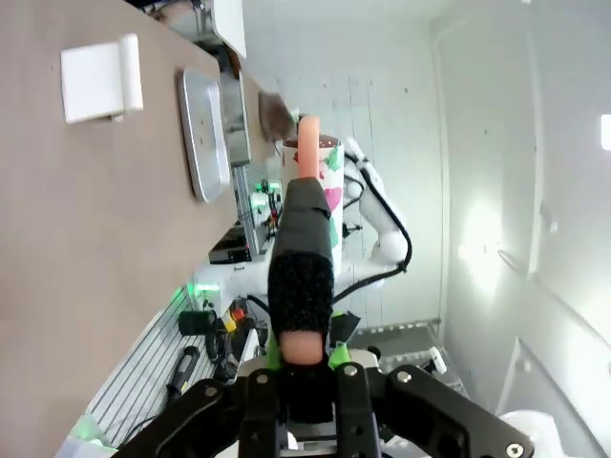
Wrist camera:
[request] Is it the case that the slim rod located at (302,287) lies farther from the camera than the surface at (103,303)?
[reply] nope
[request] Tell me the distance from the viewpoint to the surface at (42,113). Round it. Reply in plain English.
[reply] Depth: 30 cm.
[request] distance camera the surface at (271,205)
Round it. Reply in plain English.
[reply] 234 cm from the camera.
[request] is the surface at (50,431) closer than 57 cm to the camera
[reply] yep
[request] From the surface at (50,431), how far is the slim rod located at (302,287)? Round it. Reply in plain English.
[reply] Around 38 cm.
